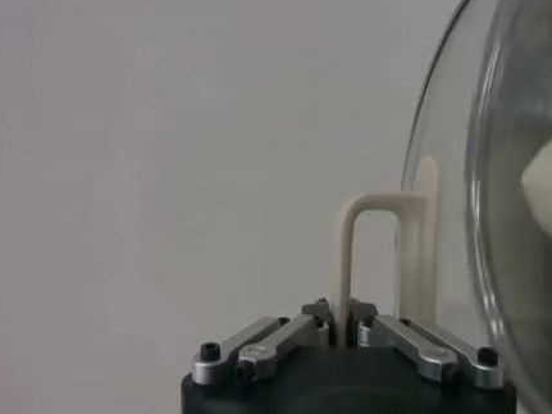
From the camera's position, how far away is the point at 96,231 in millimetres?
591

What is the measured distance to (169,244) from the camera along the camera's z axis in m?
0.58

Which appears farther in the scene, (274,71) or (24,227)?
(24,227)

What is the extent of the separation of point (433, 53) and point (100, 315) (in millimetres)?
556

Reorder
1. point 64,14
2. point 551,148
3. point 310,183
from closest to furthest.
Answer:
point 551,148 < point 310,183 < point 64,14

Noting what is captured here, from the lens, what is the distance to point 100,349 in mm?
587

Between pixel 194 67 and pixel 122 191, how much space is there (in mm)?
192

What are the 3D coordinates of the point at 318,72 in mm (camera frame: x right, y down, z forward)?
(57, -177, 549)

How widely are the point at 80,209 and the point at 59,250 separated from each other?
62mm

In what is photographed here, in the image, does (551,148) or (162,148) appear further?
(162,148)

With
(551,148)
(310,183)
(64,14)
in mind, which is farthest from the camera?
(64,14)

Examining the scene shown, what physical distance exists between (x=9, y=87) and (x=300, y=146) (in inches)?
15.69

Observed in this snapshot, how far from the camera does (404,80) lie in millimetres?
529

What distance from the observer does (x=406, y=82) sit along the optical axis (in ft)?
1.73

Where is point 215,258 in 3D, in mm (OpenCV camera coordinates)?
(-77, 67, 565)

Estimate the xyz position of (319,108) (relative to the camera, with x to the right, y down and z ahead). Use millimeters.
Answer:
(58, -129, 549)

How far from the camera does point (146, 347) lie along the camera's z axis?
576 millimetres

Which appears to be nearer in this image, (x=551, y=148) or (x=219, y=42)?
(x=551, y=148)

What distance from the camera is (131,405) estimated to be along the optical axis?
0.58m

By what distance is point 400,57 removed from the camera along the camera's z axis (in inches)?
20.80

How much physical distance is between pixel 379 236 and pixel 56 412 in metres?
0.49

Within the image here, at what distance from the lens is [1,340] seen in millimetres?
607

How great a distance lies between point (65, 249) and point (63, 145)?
139 millimetres
